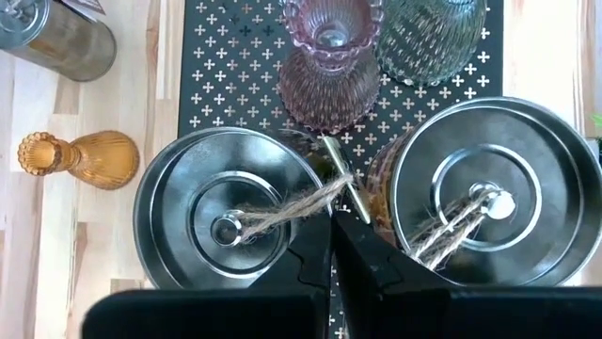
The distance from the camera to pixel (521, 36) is 332 mm.
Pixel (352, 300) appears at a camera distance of 78 mm.
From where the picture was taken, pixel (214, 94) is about 208 mm away.
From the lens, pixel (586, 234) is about 109 mm away.
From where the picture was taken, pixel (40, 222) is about 356 mm away.
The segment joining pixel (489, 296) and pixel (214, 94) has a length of 204 mm.
